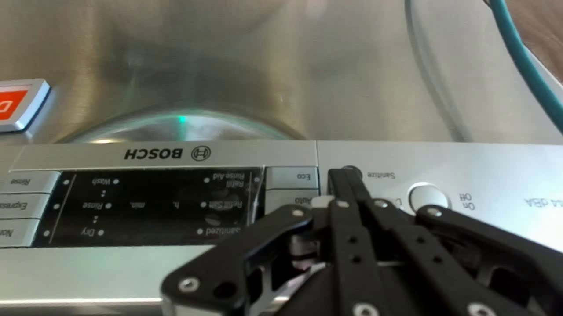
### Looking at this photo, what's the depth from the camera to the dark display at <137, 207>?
176mm.

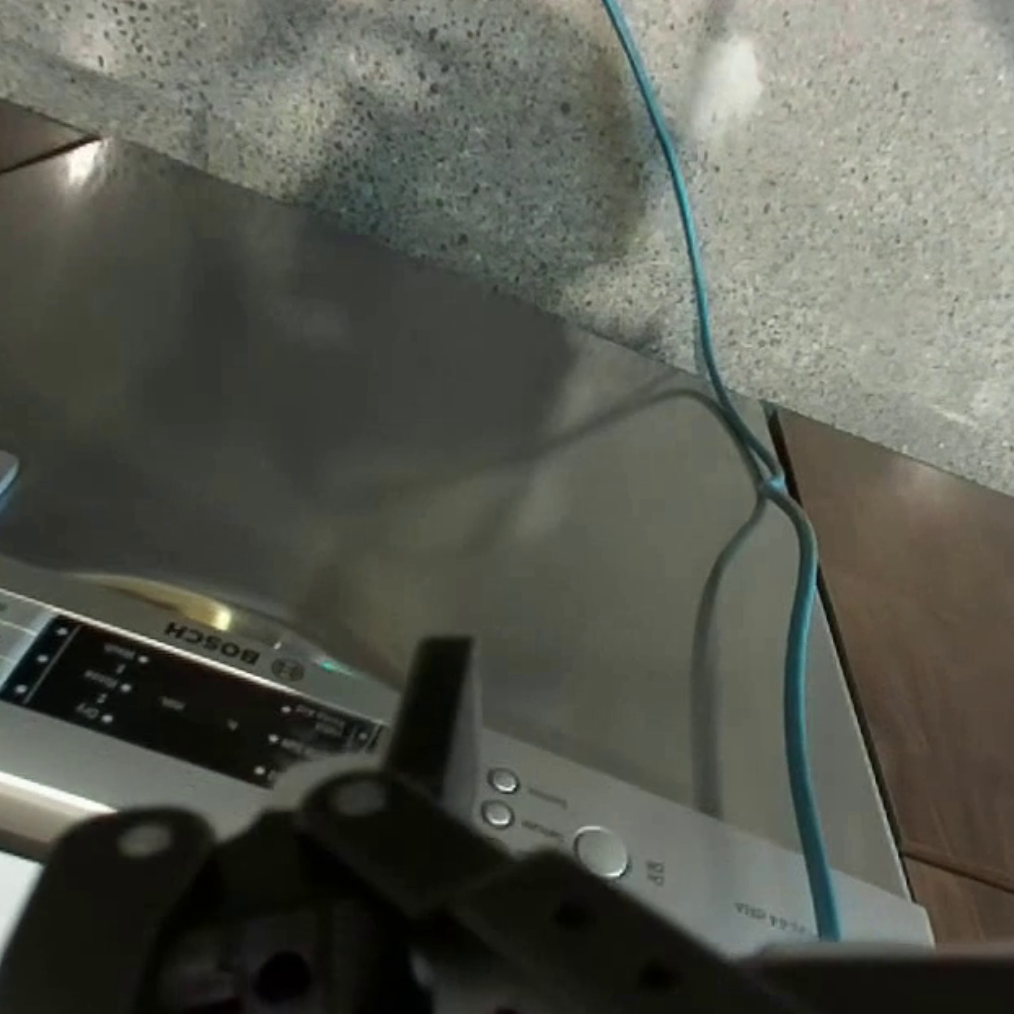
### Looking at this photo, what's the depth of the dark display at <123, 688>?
405mm.

